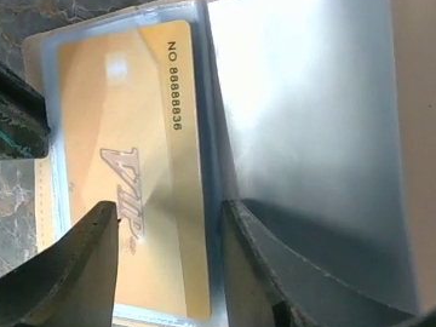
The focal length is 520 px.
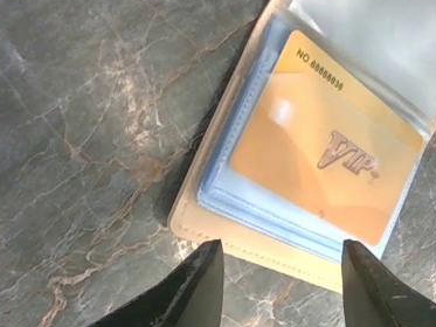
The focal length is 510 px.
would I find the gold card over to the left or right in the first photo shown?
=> Left
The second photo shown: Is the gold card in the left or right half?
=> Right
